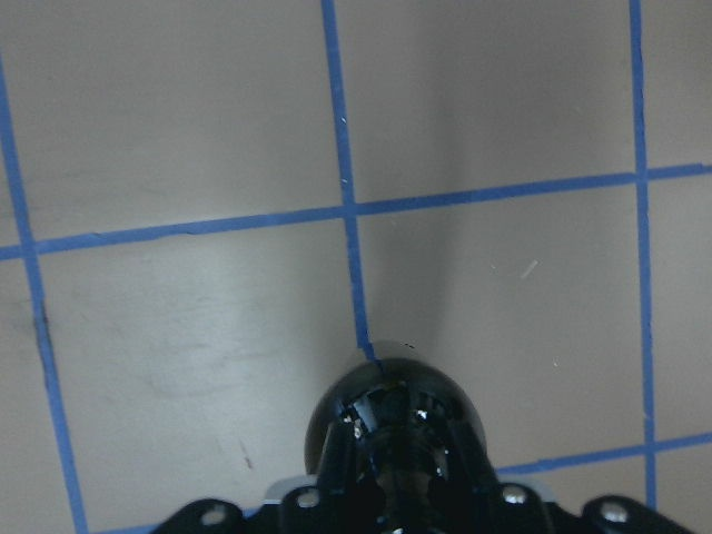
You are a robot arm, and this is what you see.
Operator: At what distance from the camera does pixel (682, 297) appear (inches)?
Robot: 17.2 in
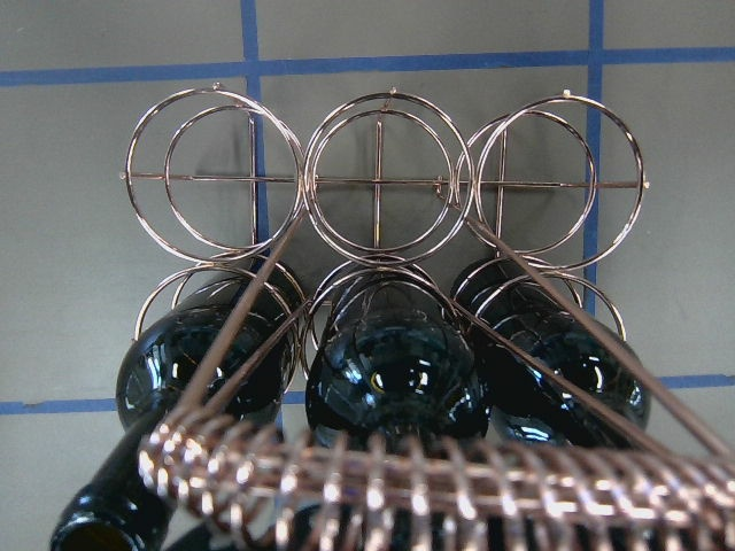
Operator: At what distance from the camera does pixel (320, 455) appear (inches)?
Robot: 2.8 in
